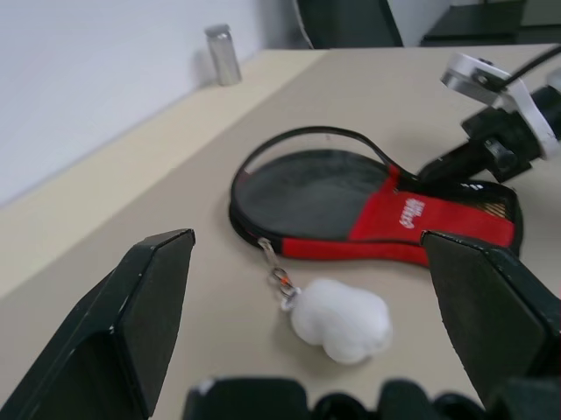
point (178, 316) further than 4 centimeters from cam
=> Yes.
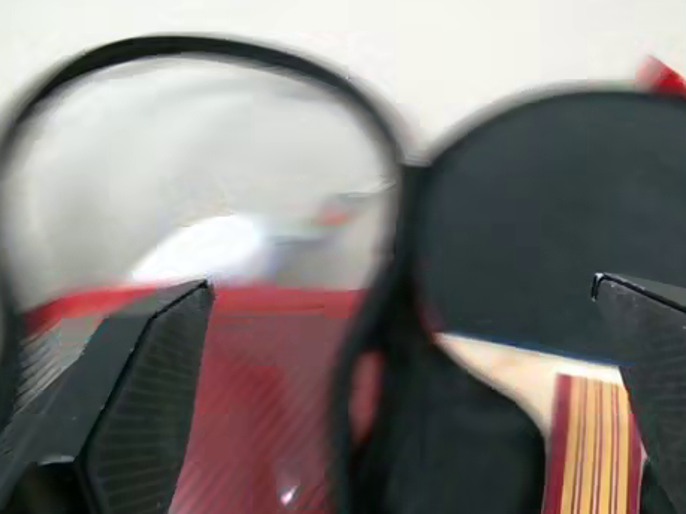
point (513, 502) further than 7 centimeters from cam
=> Yes.
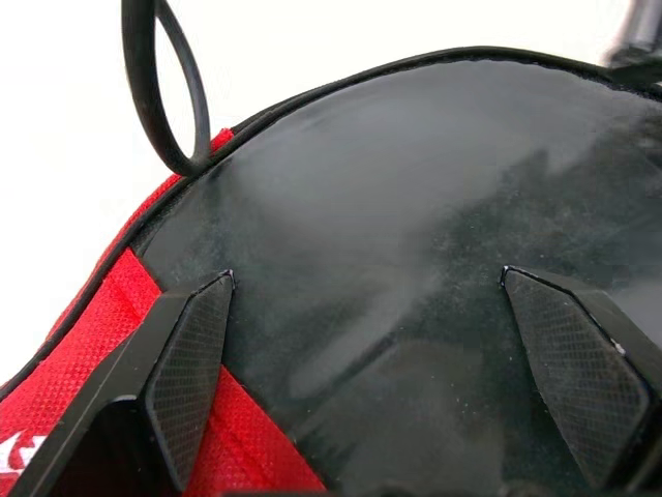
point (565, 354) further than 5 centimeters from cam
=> Yes.
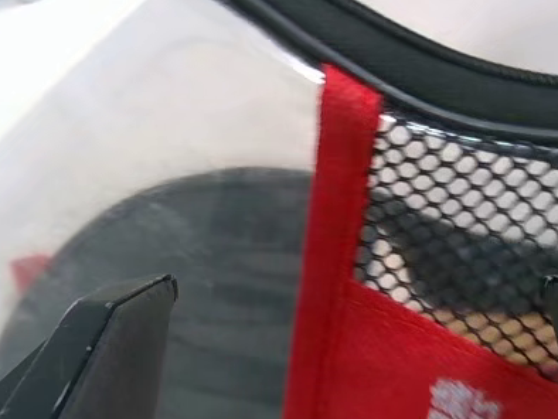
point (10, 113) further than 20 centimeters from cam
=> Yes.
